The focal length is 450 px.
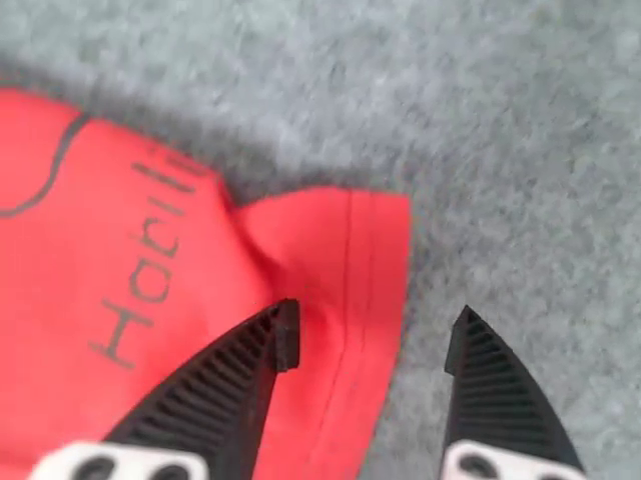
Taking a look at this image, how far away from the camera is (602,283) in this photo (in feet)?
0.53

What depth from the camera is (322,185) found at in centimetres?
14.7

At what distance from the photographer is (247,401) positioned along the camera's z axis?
0.305 feet

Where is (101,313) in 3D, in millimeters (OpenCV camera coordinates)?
(-68, 22, 136)

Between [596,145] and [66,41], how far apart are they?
16.9 centimetres

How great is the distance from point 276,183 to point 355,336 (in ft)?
0.18

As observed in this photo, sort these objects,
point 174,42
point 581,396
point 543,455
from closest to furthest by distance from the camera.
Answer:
1. point 543,455
2. point 174,42
3. point 581,396

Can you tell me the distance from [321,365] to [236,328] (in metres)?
0.05

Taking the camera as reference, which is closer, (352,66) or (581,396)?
(352,66)

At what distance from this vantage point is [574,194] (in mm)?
154

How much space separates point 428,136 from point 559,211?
53 millimetres

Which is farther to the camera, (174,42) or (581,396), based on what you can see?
(581,396)

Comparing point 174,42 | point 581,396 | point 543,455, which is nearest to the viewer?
point 543,455

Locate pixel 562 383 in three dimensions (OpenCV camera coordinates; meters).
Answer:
(0.085, 0.053, 0.167)

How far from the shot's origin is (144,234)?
137mm

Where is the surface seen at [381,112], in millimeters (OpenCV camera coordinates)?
(16, -41, 143)

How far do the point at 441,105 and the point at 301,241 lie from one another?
62 millimetres

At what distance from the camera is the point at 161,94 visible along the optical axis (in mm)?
137

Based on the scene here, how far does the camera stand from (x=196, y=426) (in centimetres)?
8.4

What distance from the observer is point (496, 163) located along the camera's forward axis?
0.491 feet

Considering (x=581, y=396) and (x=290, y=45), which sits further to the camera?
(x=581, y=396)

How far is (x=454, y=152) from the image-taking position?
0.15 m
